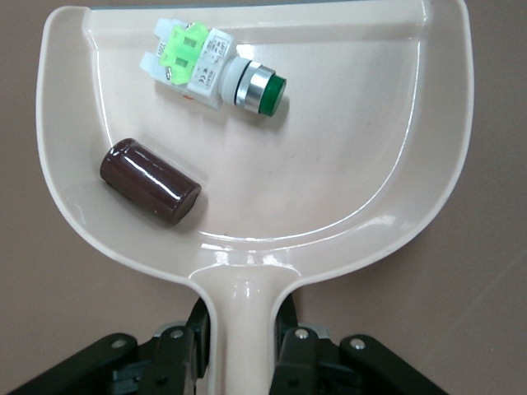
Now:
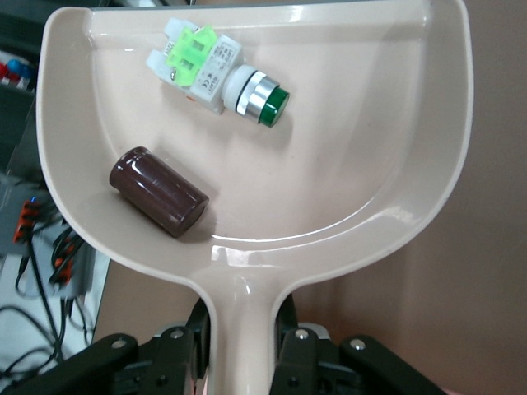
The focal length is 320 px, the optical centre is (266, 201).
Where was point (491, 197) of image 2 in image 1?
[367, 317]
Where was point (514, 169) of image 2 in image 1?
[396, 271]
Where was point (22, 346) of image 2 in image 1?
out of view
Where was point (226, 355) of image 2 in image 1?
moved
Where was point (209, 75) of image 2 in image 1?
moved
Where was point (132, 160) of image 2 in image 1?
moved
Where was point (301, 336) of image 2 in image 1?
on the gripper
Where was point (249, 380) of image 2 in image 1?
moved
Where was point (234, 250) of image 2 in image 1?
moved
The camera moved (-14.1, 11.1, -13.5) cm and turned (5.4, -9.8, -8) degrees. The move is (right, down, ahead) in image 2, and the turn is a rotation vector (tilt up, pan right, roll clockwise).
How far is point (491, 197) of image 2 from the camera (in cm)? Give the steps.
In image 1: (367, 317)
Lens distortion: small
Corrected for the turn = (367, 317) rotated by (-5.4, 9.8, 8) degrees = (415, 381)
Shift in y = 381 − 197 = 184 px
Pixels from centre = 381 − 201 = 180 px
Depth = (focal length × move down − pixels from centre × move ahead) ÷ shift = (320 × 11.1 − 180 × (-13.5)) ÷ 184 = (3552 − (-2430)) ÷ 184 = 5982 ÷ 184 = 32.5 cm
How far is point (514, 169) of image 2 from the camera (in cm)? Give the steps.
In image 1: (396, 271)
Lens distortion: small
Corrected for the turn = (396, 271) rotated by (-5.4, 9.8, 8) degrees = (455, 335)
Shift in y = 335 − 169 = 166 px
Pixels from centre = 335 − 201 = 134 px
Depth = (focal length × move down − pixels from centre × move ahead) ÷ shift = (320 × 11.1 − 134 × (-13.5)) ÷ 166 = (3552 − (-1809)) ÷ 166 = 5361 ÷ 166 = 32.3 cm
